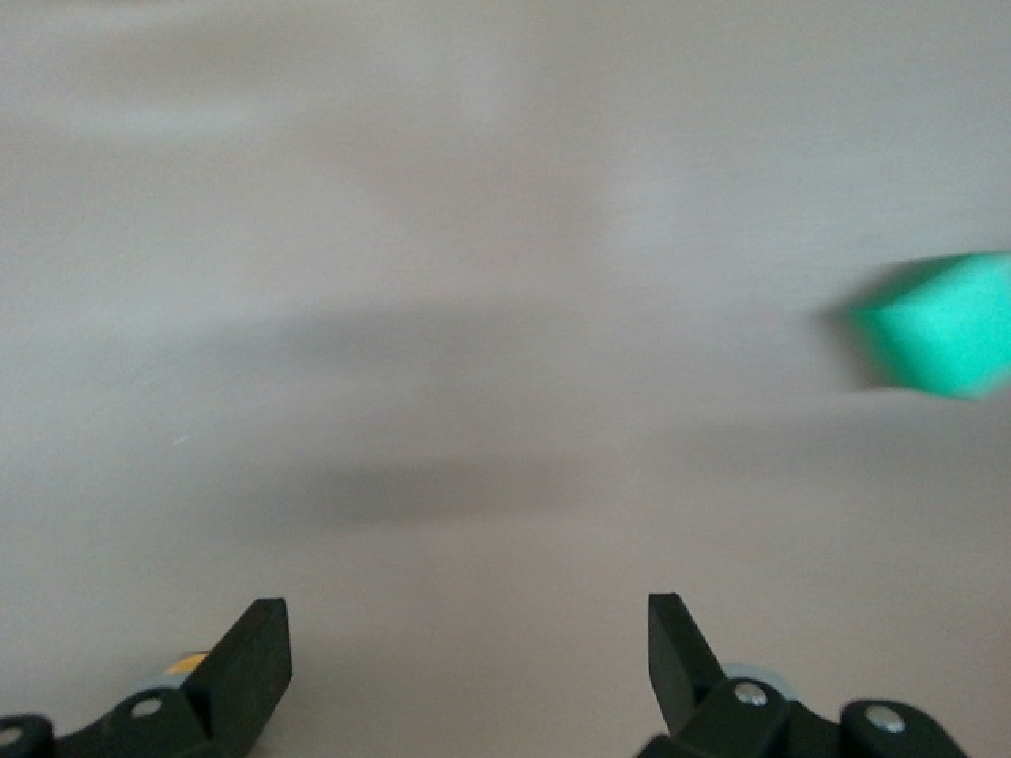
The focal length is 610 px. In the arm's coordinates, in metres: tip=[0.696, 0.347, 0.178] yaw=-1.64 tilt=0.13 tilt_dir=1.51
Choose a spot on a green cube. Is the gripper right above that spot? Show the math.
Green cube: pixel (935, 327)
Going straight down, the gripper lands at: (528, 451)
Error right in the image ≈ 0.183 m
Error up in the image ≈ 0.069 m
Image right, in the arm's axes = (cos(yaw), sin(yaw)) = (cos(-1.64), sin(-1.64)) = (-0.069, -0.998)
Image up, in the arm's axes = (-sin(yaw), cos(yaw)) = (0.998, -0.069)
Move = error right * image right + error up * image up = 0.183 * (-0.069, -0.998) + 0.069 * (0.998, -0.069) = (0.056, -0.187) m
Target = tip + move = (0.696, 0.347) + (0.056, -0.187) = (0.752, 0.160) m
Distance to move = sqrt(0.056^2 + (-0.187)^2) = 0.195 m
Lined up (within 0.02 m)? 0.195 >= 0.02, so no
